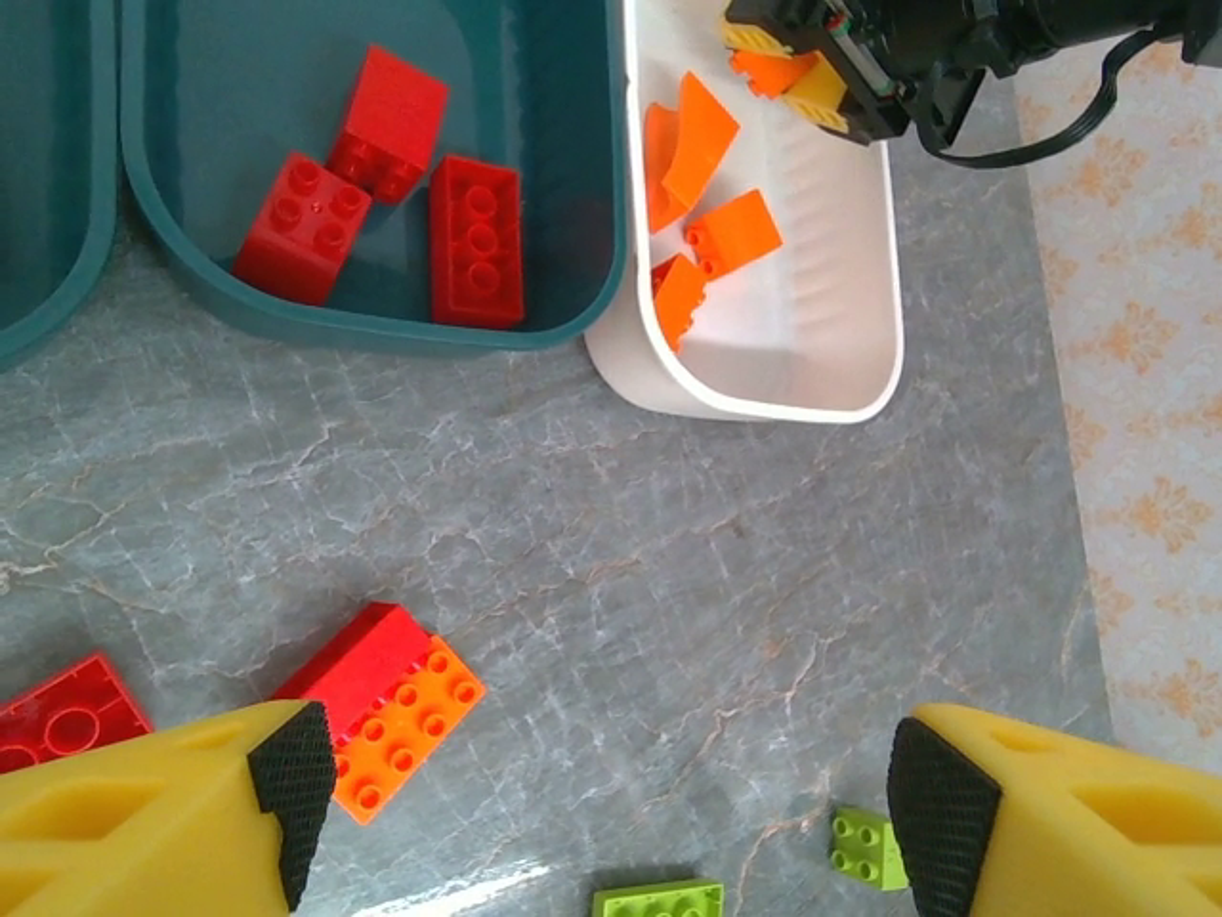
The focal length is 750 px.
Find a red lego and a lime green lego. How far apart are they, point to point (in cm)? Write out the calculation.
Red lego: at (472, 195), depth: about 30.2 cm
Lime green lego: at (863, 835), depth: about 37.7 cm
Gap in the image plane: about 35.0 cm
Depth gap = 37.7 - 30.2 = 7.5 cm
Distance = sqrt(gap in the image plane^2 + depth gap^2) = sqrt(35.0^2 + 7.5^2) = 35.8 cm
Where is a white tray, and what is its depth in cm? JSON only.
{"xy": [795, 339], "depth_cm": 41.5}
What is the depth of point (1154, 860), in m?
0.057
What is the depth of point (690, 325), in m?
0.345
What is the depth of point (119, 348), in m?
0.249
